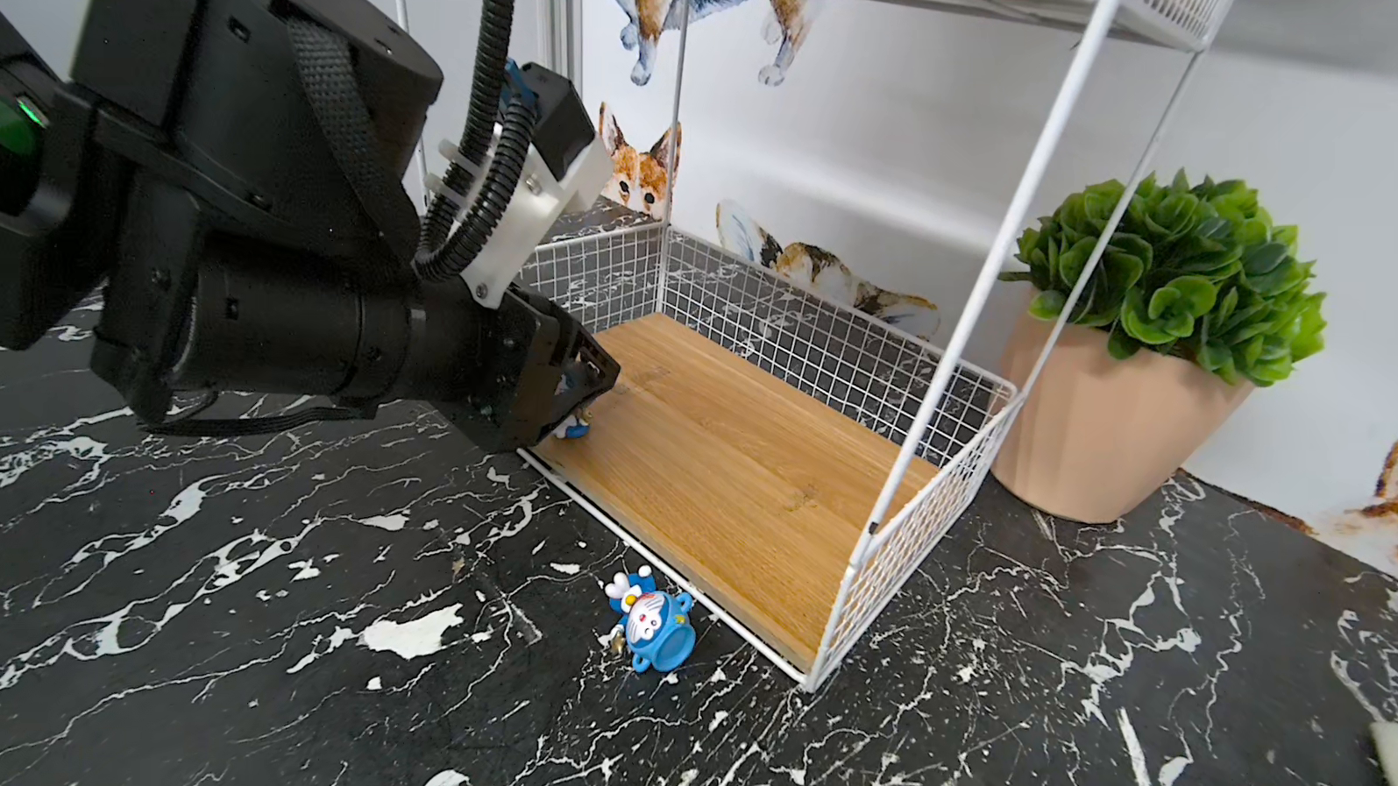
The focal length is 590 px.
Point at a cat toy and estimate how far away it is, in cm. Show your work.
Location: (657, 633)
Edges: (646, 565), (657, 670)
Span in pixels = sqrt((657 - 646)^2 + (670 - 565)^2) = 106 px
True span ≈ 4.9 cm
Distance = focal length * true span / span in pixels = 590 * 4.9 / 106 = 27.3 cm
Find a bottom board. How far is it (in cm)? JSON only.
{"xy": [740, 477], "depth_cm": 36.4}
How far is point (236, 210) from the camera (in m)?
0.157
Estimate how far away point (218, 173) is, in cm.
15.4
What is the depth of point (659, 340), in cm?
47.7
